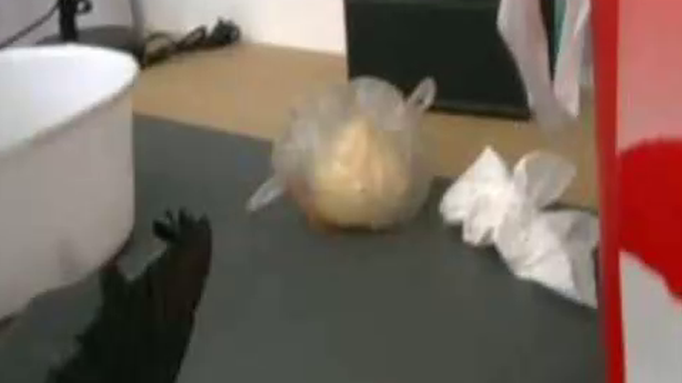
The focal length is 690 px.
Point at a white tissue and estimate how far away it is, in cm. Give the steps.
Position in the image: (494, 202)
Endpoints: (511, 270), (559, 156)
Span in the image = sqrt((559 - 511)^2 + (270 - 156)^2) = 124 px
Actual span: about 8.1 cm
Distance = focal length * actual span / span in the image = 690 * 8.1 / 124 = 45.1 cm
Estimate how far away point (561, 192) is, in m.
0.52
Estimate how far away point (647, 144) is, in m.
0.17
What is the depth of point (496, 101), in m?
0.71
